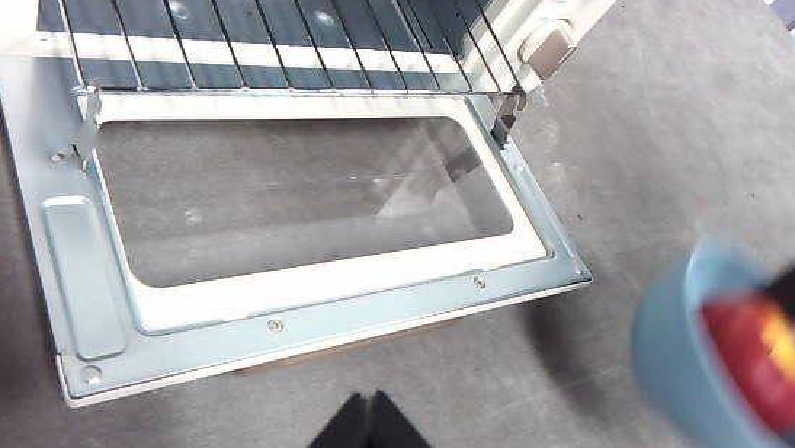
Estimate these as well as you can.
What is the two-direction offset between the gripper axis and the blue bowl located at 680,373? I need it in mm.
145 mm to the right; 92 mm down
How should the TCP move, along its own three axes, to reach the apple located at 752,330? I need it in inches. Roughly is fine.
7 in to the right; 3 in down; 7 in forward
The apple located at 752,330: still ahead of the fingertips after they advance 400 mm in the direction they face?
no
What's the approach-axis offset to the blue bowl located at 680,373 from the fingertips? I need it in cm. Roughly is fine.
around 17 cm
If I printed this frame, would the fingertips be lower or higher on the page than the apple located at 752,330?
lower
